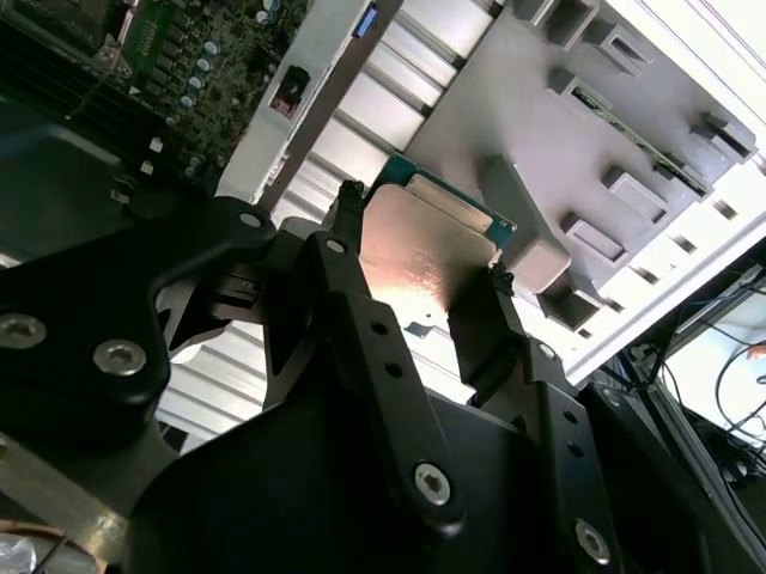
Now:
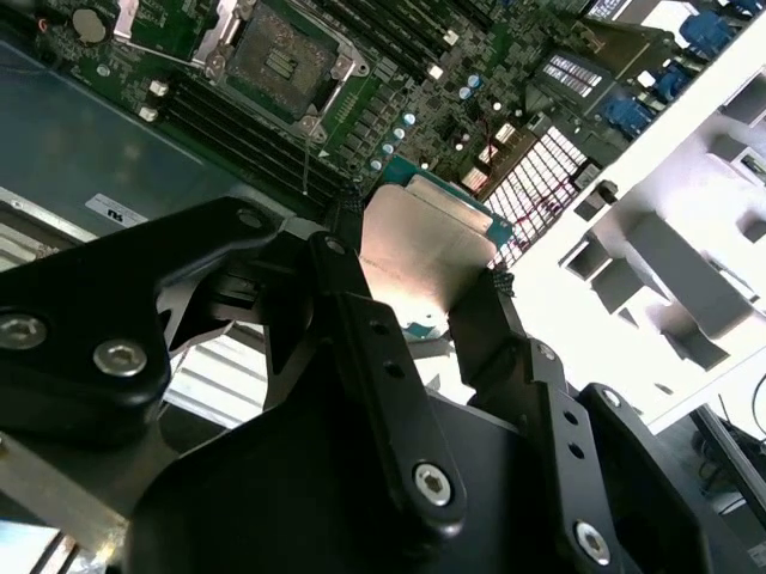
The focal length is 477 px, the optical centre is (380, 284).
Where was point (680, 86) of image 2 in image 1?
out of view
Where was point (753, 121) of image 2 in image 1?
[569, 44]
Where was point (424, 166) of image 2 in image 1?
[237, 103]
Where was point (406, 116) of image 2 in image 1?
[206, 45]
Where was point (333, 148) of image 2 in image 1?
[142, 84]
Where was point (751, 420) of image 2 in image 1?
[714, 408]
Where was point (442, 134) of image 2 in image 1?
[249, 66]
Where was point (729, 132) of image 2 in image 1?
[566, 64]
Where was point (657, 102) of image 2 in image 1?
out of view
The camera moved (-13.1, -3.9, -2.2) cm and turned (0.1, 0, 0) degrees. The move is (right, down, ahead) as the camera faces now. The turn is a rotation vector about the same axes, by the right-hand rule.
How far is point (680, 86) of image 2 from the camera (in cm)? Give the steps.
Same point in image 1: out of view, so can't triangulate
Depth ≈ 21.0 cm
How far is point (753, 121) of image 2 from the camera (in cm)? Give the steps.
Same point in image 1: (569, 44)
Lens distortion: small
With the camera's turn undone = (569, 44) rotated by (-0.1, 0, 0) degrees = (569, 45)
Shift in x = 569 - 753 = -184 px
Pixels from centre = 569 - 380 = 189 px
Depth = (focal length × move right - pixels from centre × move ahead) / shift = (477 × (-13.1) - 189 × (-2.2)) / (-184) = (-6248.7 - (-415.8)) / (-184) = -5832.9 / (-184) = 31.7 cm
